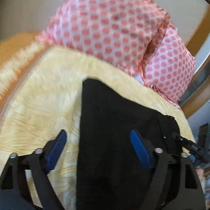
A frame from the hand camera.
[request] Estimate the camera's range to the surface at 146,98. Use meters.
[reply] 0.377
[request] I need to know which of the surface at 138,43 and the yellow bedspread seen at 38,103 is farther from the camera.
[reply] surface at 138,43
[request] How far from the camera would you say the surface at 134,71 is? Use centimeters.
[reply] 42.9
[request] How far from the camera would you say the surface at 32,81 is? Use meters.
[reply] 0.166
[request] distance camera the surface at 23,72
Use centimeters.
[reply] 16.3
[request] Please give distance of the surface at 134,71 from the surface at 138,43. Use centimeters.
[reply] 13.5
